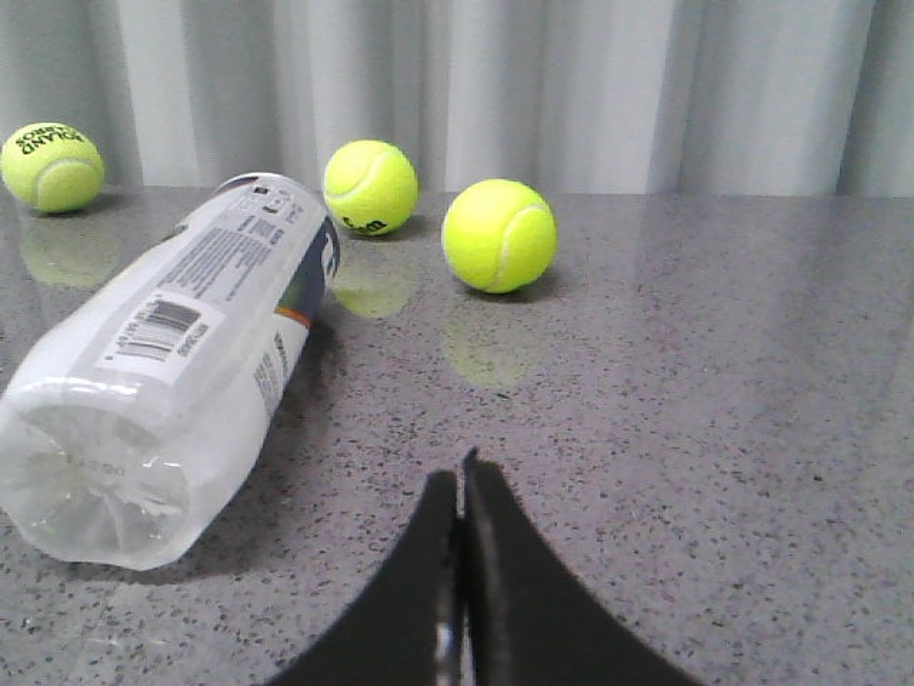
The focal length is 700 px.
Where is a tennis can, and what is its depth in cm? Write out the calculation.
Position in the image: (172, 366)
Edge pixels: (87, 300), (263, 444)
Size in the image = √((263 - 87)² + (444 - 300)²) = 227 px
True size ≈ 7.1 cm
Depth = focal length × true size / size in the image = 700 × 7.1 / 227 = 21.9 cm
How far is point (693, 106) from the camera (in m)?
0.628
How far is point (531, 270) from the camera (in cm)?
39.6
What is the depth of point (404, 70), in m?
0.621
